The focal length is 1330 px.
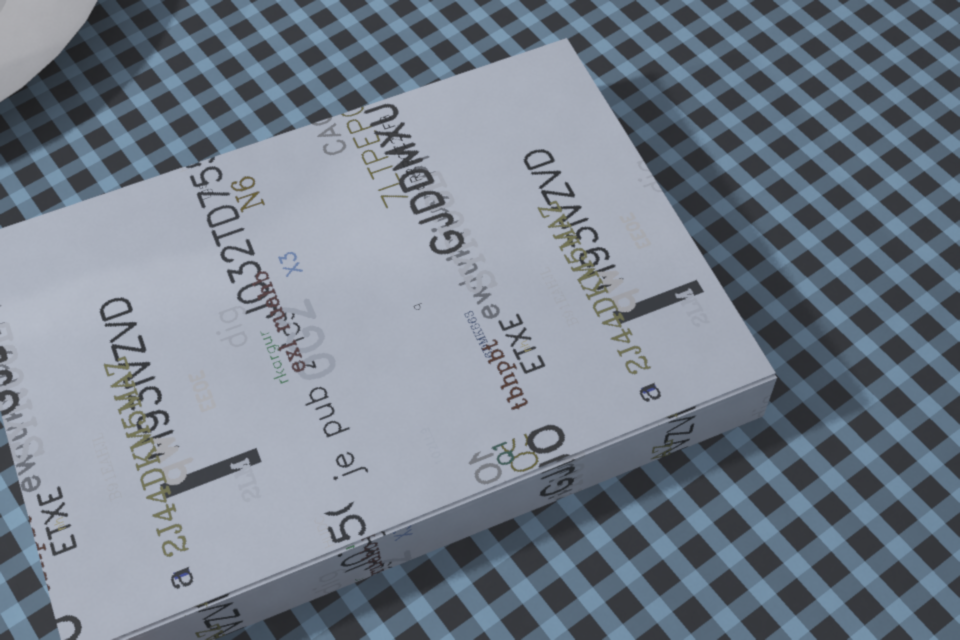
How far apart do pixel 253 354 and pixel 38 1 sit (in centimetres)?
16.8

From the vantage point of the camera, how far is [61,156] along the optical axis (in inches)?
16.58

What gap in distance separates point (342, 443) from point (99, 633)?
0.243ft

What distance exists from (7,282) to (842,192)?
0.809 ft

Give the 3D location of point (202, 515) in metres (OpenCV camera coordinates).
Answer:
(-0.069, 0.049, 0.331)

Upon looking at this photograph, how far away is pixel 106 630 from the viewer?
0.316 meters

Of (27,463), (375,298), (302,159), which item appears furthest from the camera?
(302,159)

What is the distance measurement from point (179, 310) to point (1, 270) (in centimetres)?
5.3

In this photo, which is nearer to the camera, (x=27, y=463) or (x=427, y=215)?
(x=27, y=463)

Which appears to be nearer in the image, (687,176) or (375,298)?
(375,298)

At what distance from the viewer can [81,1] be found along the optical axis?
17.04 inches

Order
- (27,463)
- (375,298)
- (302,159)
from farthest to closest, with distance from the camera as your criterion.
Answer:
(302,159) → (375,298) → (27,463)

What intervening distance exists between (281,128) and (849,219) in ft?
0.588

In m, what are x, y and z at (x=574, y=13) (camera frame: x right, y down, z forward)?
(0.032, -0.103, 0.448)

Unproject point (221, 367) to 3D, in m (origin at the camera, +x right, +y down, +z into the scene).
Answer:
(-0.069, 0.013, 0.353)

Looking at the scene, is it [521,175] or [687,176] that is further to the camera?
[687,176]

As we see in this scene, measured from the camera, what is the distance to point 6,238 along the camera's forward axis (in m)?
0.377

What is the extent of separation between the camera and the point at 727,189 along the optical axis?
408mm

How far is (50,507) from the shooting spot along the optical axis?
33.3 centimetres

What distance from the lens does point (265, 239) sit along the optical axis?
0.374 m

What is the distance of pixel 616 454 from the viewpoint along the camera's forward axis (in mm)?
347

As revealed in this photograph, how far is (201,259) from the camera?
0.371 m
